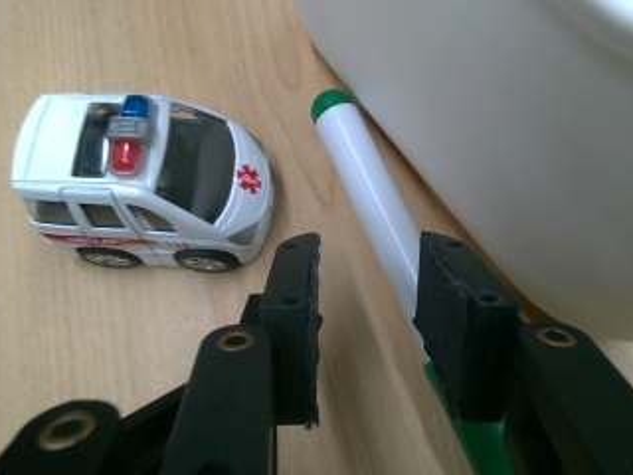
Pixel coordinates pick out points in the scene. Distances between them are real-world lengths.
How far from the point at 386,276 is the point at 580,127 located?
0.221 ft

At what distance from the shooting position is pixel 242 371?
0.061 metres

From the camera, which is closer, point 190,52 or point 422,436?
point 422,436

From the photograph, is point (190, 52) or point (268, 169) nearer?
point (268, 169)

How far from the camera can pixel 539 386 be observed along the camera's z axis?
2.33 inches

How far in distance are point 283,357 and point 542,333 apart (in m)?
0.042

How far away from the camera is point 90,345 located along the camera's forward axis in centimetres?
12.4

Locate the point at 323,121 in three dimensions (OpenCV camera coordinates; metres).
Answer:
(0.002, -0.038, 0.140)

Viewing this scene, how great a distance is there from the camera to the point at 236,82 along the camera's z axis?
15.7 cm

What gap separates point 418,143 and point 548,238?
0.145 feet

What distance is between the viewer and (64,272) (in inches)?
5.21

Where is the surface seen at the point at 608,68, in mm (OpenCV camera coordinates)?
(43, -25, 61)

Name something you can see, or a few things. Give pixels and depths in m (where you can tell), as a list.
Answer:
- white bin [546, 149]: 0.081 m
- toy ambulance [145, 183]: 0.101 m
- green cap [481, 444]

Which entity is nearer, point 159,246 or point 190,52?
point 159,246

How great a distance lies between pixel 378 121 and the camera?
13.7cm

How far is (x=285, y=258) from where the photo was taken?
0.280 feet

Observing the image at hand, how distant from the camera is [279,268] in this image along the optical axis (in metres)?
0.082
